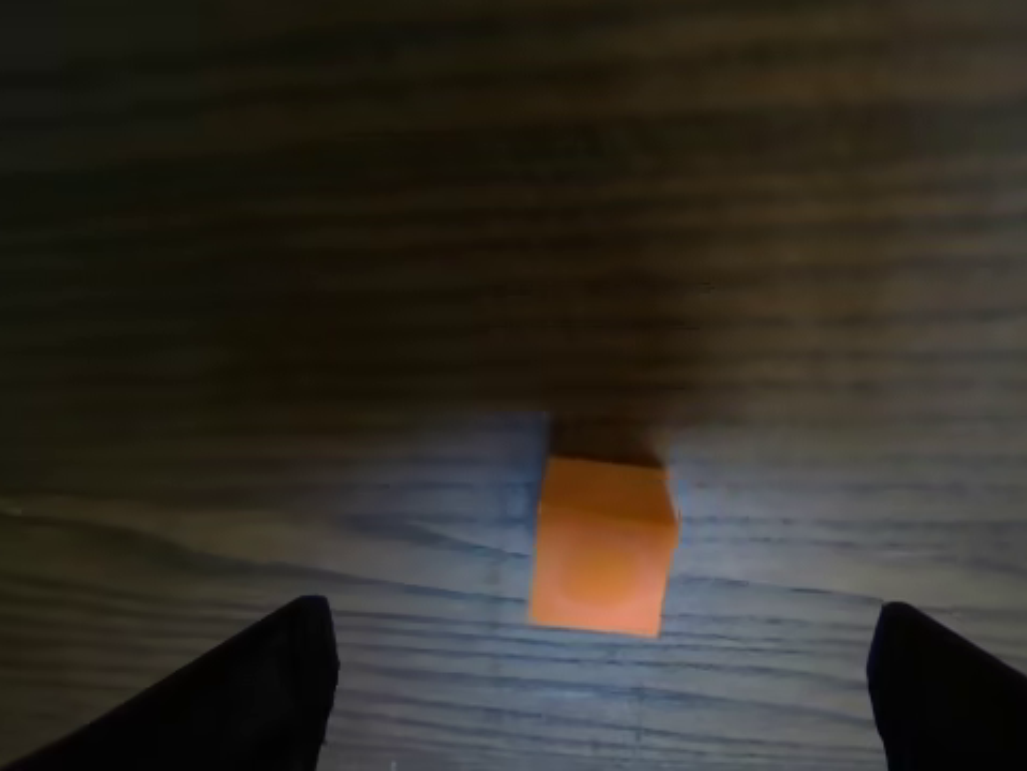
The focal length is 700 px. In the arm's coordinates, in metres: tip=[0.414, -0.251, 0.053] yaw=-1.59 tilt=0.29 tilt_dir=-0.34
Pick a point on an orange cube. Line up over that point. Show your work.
Orange cube: at (606, 515)
Spot straight below the gripper: (591, 546)
Offset right in the image ~ 0.003 m
Offset up in the image ~ 0.005 m
Image right, in the arm's axes = (cos(yaw), sin(yaw)) = (cos(-1.59), sin(-1.59)) = (-0.019, -1.000)
Image up, in the arm's axes = (-sin(yaw), cos(yaw)) = (1.000, -0.019)
Move = offset right * image right + offset up * image up = 0.003 * (-0.019, -1.000) + 0.005 * (1.000, -0.019) = (0.005, -0.003) m
New position = tip + move = (0.414, -0.251) + (0.005, -0.003) = (0.419, -0.254) m
Distance to move = sqrt(0.005**2 + (-0.003)**2) = 0.006 m
Lined up to begin with (within 0.02 m)? 0.006 < 0.02, so yes
